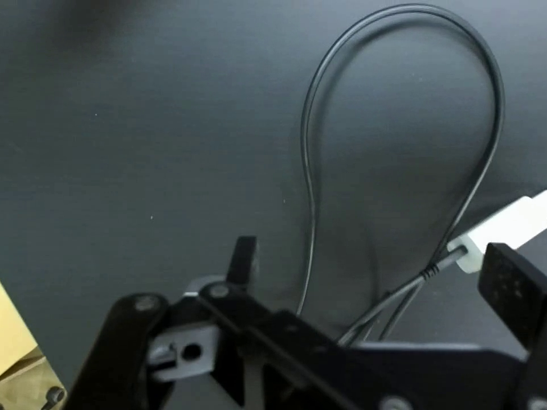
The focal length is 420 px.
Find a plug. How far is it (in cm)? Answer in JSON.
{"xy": [517, 222], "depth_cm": 28.8}
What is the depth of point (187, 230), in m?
0.374
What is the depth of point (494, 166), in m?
0.298
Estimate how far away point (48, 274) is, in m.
0.428
